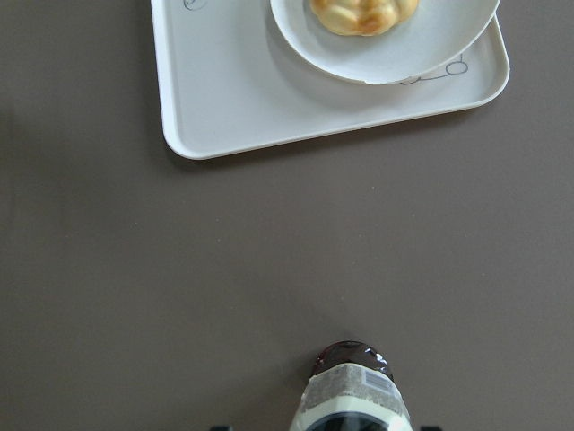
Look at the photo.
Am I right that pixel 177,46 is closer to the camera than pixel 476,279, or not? no
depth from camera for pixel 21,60 43.3 cm
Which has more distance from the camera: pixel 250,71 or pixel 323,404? pixel 250,71
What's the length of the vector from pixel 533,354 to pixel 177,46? 41.5 cm
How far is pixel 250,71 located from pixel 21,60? 24.9 cm
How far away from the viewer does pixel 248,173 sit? 37.8 cm
